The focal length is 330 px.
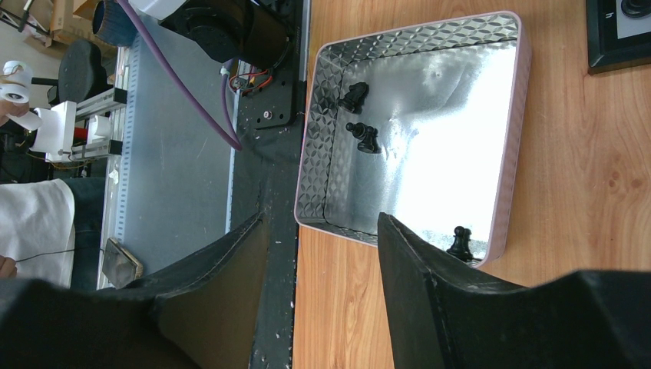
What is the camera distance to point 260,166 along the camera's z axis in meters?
0.41

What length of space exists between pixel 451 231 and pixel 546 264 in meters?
0.07

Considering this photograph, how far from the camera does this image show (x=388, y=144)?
0.31m

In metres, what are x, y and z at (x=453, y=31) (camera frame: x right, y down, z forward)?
(0.100, -0.115, 0.250)

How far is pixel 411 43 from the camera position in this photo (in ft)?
0.92

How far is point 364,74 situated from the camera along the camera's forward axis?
1.085 ft

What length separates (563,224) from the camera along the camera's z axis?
0.22 meters

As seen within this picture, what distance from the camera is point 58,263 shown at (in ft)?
2.71

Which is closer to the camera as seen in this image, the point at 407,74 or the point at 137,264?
the point at 407,74

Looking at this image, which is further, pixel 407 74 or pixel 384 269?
pixel 407 74

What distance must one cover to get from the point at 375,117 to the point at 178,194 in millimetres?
365

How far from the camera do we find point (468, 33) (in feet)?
0.82

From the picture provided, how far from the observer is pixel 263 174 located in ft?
1.35

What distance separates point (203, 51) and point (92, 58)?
1.07m

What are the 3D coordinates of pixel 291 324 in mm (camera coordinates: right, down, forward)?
(-34, 157, 367)

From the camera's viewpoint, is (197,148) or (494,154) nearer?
(494,154)

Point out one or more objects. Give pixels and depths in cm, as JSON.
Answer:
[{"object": "black pawn", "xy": [460, 243], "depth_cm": 25.1}]

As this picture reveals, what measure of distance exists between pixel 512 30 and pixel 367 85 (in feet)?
0.43
